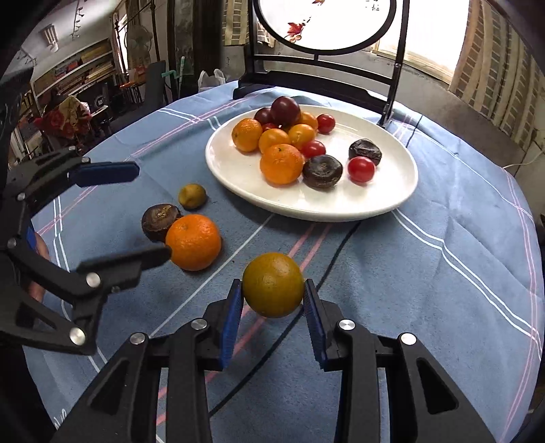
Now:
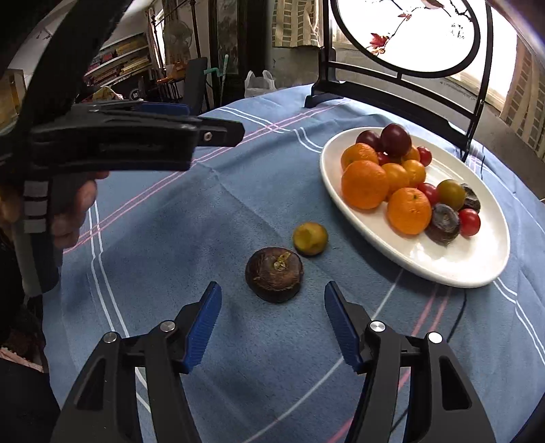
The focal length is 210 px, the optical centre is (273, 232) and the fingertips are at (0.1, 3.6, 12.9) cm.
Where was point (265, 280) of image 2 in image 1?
[148, 224]
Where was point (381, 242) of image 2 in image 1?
[244, 192]
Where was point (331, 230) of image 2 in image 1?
[213, 189]
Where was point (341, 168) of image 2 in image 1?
[231, 141]
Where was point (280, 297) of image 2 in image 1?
[159, 236]
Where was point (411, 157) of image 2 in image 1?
[301, 122]
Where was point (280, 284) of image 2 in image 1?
[158, 226]
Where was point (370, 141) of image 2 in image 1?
[263, 116]
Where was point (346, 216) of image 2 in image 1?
[213, 172]
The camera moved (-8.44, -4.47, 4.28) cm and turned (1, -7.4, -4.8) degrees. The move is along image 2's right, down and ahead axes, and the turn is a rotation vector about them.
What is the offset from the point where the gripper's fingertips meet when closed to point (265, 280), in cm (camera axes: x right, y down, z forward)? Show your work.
In image 1: (148, 224)
Lens distortion: too large to triangulate
Depth by eye ≈ 13.7 cm
Right of the camera = (x − centre x) × depth / focal length = (265 − 273) × 13.7 / 210 = -0.5 cm
Down from the camera = (y − centre y) × depth / focal length = (280 − 232) × 13.7 / 210 = 3.1 cm
From the fingertips = (right, down, depth) − fingertips = (-0.5, 3.1, 13.7) − (0.1, 3.6, 12.9) = (-0.6, -0.5, 0.8) cm
If I closed now, would that point be between the fingertips? maybe
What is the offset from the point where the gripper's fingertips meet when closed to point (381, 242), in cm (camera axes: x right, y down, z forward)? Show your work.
In image 1: (244, 192)
Lens distortion: too large to triangulate
Depth by eye ≈ 13.3 cm
Right of the camera ≈ 7.5 cm
Down from the camera ≈ 0.7 cm
From the fingertips = (right, down, depth) − fingertips = (7.5, 0.7, 13.3) − (0.1, 3.6, 12.9) = (7.4, -2.9, 0.4) cm
If I closed now, would that point be between the fingertips? no
